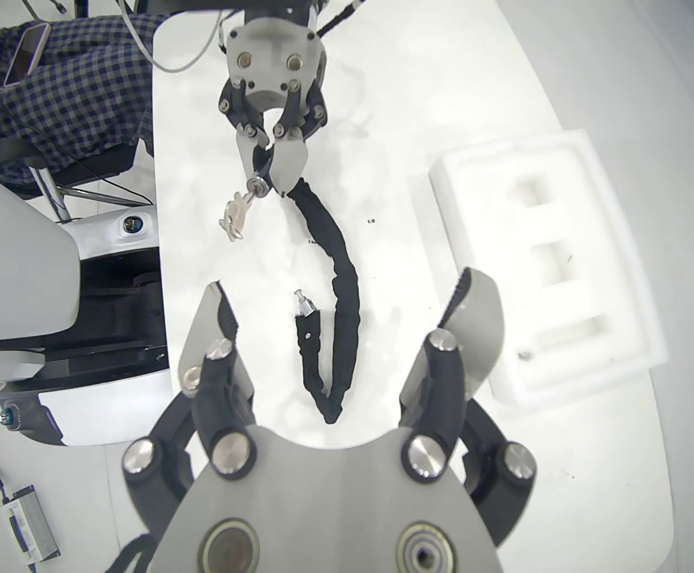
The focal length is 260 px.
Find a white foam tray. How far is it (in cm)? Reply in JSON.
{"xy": [531, 211], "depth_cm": 31.7}
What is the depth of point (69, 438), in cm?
55.7
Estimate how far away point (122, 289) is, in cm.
63.4
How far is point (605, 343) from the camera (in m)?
0.283
